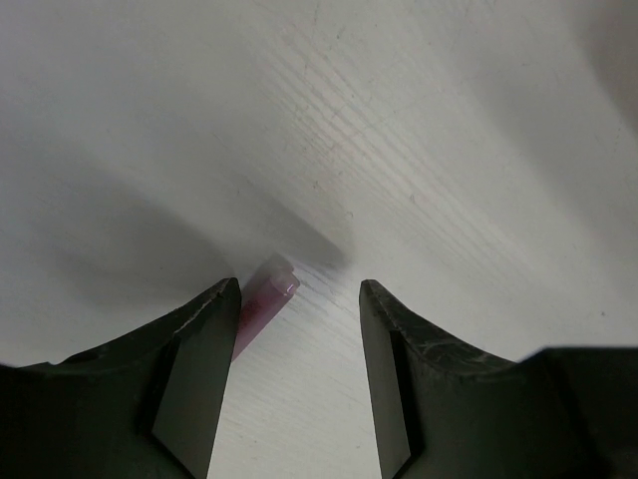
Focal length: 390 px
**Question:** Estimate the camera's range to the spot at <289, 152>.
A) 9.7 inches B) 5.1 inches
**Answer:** B

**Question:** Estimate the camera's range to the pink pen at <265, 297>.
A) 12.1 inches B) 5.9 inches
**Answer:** B

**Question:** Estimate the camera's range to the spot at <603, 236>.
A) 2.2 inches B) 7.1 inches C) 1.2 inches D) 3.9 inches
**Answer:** B

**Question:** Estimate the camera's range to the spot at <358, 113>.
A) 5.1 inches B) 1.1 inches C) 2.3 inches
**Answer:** A

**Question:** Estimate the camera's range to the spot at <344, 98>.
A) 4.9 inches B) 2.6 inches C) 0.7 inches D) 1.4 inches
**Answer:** A

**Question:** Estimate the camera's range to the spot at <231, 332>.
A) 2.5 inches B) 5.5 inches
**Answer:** B

